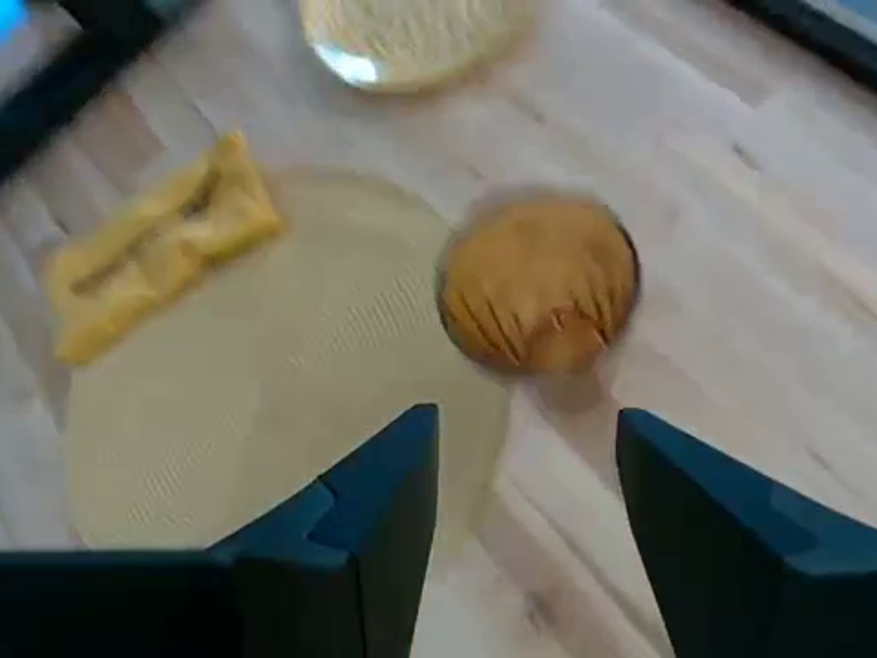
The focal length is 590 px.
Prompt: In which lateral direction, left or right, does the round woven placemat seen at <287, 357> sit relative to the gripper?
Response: left

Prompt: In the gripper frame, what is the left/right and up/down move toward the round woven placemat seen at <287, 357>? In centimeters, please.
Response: left: 15.6 centimetres, down: 12.3 centimetres

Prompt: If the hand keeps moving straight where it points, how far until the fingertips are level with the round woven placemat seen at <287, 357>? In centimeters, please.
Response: 32.2 centimetres

